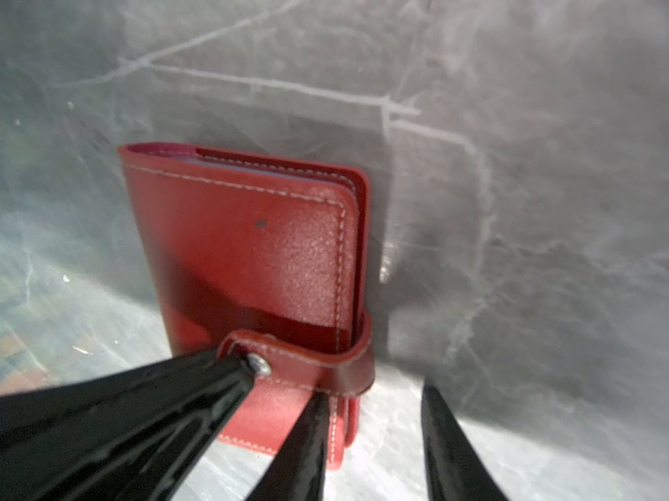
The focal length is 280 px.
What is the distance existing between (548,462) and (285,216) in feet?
0.356

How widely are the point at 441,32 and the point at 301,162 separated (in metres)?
0.045

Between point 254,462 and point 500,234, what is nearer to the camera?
point 500,234

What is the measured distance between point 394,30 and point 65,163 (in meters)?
0.144

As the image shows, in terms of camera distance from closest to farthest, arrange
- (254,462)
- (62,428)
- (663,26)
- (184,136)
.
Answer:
(663,26), (62,428), (184,136), (254,462)

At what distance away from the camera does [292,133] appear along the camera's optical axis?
8.2cm

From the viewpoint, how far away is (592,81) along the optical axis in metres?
0.048

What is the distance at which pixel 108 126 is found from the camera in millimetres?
114

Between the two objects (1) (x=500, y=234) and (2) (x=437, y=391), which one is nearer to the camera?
(1) (x=500, y=234)

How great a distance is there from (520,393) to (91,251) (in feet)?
0.618

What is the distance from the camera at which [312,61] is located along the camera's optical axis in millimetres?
72

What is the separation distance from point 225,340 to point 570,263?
9.7 cm

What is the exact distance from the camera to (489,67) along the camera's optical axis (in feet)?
0.181

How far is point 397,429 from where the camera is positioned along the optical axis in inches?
4.19

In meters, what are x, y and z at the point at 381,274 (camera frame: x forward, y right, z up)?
(0.085, 0.015, -0.007)

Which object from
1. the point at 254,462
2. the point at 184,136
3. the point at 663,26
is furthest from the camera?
the point at 254,462

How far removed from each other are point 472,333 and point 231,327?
0.075 m

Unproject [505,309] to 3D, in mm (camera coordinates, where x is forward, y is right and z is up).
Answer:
(72, 47, -15)

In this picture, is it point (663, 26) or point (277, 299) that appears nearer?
point (663, 26)

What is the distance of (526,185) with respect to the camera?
0.195 ft

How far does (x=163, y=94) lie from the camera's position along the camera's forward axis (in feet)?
0.320

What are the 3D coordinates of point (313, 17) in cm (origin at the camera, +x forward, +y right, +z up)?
(6.8, -0.5, 5.3)

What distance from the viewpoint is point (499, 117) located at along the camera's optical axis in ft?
0.188
